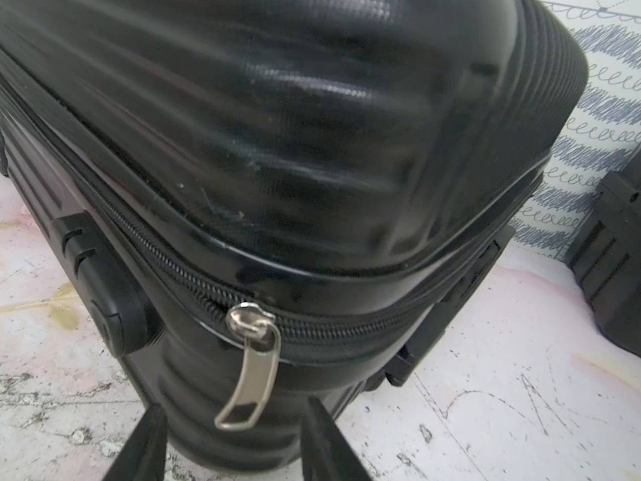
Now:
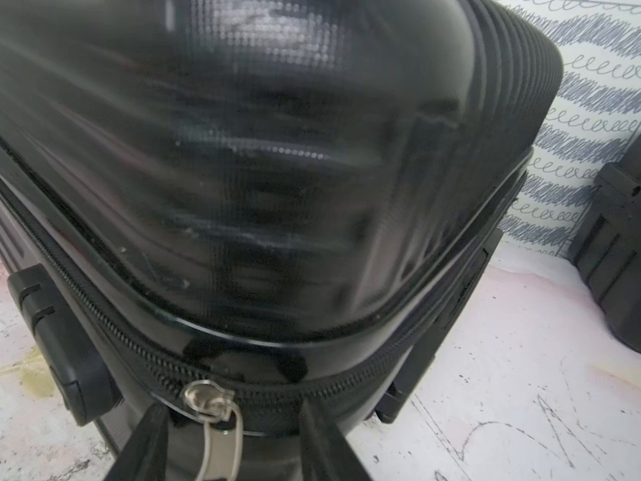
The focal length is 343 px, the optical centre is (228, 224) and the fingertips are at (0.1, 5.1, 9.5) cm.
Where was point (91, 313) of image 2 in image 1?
[142, 247]
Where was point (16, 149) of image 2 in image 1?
[69, 101]
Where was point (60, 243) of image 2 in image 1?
[111, 185]
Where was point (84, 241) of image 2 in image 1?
[139, 181]
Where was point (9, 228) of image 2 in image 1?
[48, 180]
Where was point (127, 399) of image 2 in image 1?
[168, 328]
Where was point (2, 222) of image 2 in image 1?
[39, 175]
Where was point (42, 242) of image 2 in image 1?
[93, 185]
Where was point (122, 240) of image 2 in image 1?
[181, 176]
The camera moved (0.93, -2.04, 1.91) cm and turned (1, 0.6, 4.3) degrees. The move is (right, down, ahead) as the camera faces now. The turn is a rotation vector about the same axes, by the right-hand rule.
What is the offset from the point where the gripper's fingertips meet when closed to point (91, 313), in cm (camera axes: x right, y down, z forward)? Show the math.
In image 1: (142, 247)
Lens distortion: small, but non-square pixels can throw off triangulation
Estimated depth ~ 12.1 cm
Right of the camera ~ -4.9 cm
Down from the camera ~ 2.9 cm
From the fingertips = (right, down, depth) - fingertips = (-4.9, 2.9, 12.1) - (0.1, 5.1, 9.5) = (-5.0, -2.2, 2.6) cm
Between the fingers? no
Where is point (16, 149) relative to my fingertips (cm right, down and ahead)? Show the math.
In image 1: (69, 101)
Lens distortion: small
Corrected for the turn = (69, 101) rotated by (-1, -0.6, -4.3) degrees = (57, 119)
Parallax in x = 57 - 16 = 41 px
Pixels from centre = 57 - 228 = -171 px
Depth = (focal length * move right - pixels from centre * move ahead) / parallax = (343 * 0.93 - (-171) * 1.91) / 41 = (318.99 - (-326.61)) / 41 = 645.6 / 41 = 15.7 cm
Right of the camera ~ -9.7 cm
Down from the camera ~ -3.2 cm
From the fingertips = (right, down, depth) - fingertips = (-9.7, -3.2, 15.7) - (0.1, 5.1, 9.5) = (-9.8, -8.3, 6.2) cm
Between the fingers? no
